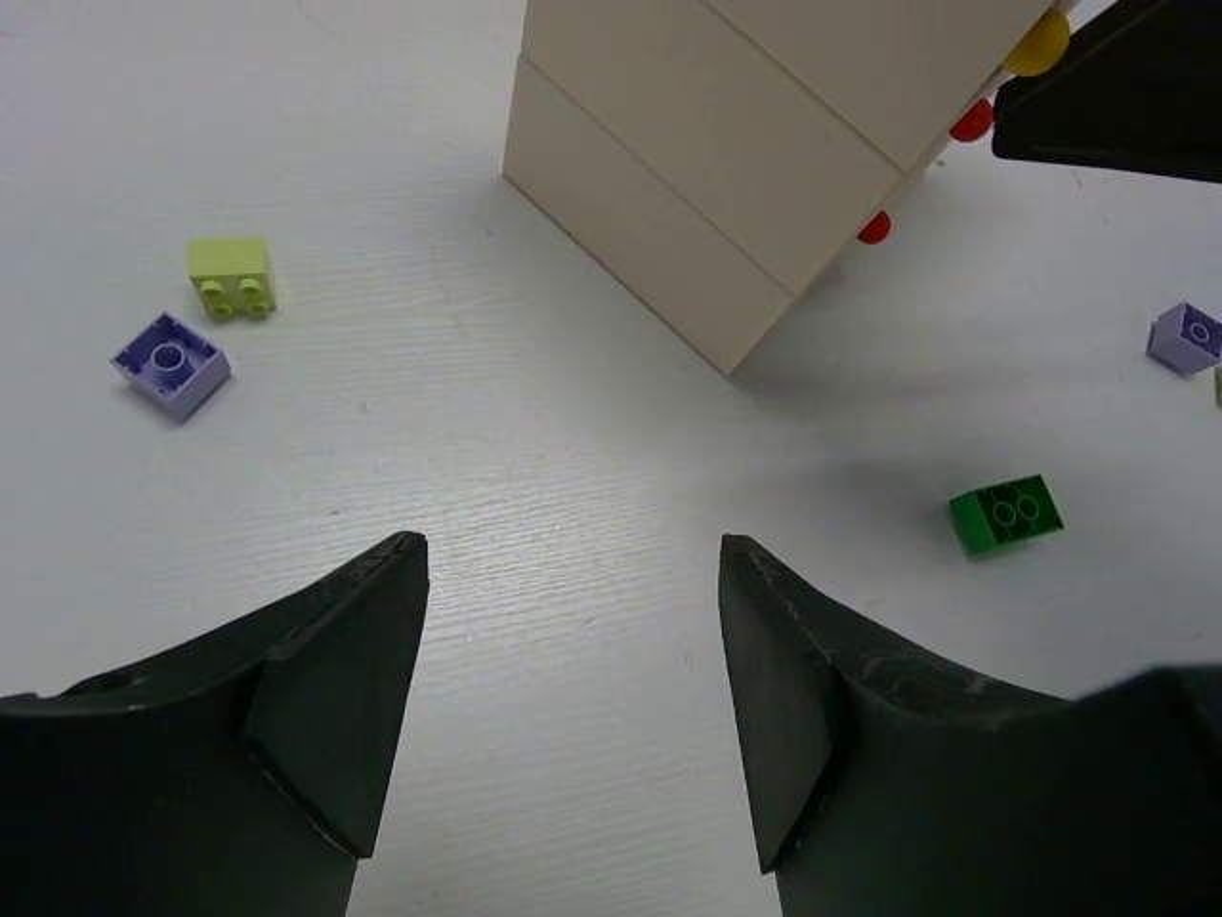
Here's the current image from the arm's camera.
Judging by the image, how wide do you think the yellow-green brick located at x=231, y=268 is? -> approximately 0.033 m
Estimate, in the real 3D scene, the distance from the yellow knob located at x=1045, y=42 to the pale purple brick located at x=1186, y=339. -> approximately 0.364 m
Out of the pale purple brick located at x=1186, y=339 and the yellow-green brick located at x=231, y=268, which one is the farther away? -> the pale purple brick
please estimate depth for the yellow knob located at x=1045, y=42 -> approximately 0.201 m
